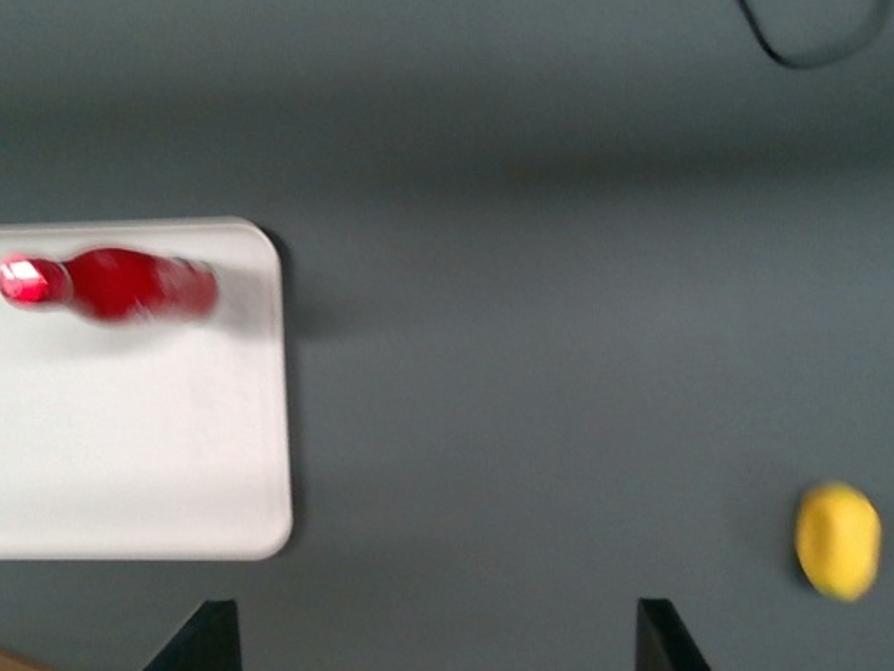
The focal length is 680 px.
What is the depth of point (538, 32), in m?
0.511
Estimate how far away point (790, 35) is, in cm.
50.4
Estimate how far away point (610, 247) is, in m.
0.521
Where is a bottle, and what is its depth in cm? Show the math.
Pixel: (112, 285)
Endpoints: (107, 249), (107, 322)
Size in pixels = 322 − 249 = 73 px
Real size ≈ 4.4 cm
Distance from the camera = focal length × real size ÷ size in pixels = 680 × 4.4 ÷ 73 = 41.0 cm
